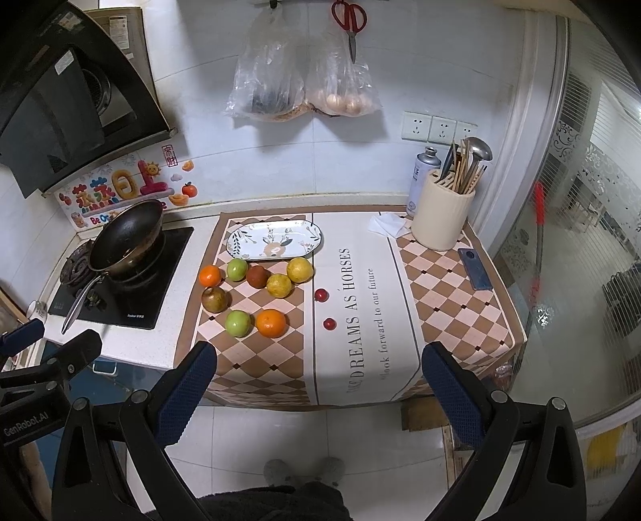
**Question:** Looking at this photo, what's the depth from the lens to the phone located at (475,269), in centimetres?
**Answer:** I'd estimate 62.0cm.

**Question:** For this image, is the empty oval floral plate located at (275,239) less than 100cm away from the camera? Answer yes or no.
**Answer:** Yes

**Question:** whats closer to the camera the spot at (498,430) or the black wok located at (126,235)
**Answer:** The spot at (498,430).

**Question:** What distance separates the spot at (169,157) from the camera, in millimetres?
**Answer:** 634mm.

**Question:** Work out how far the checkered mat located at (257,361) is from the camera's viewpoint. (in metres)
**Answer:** Looks like 0.487m.

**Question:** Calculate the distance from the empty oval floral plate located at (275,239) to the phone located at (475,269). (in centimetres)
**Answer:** About 59.9cm apart.

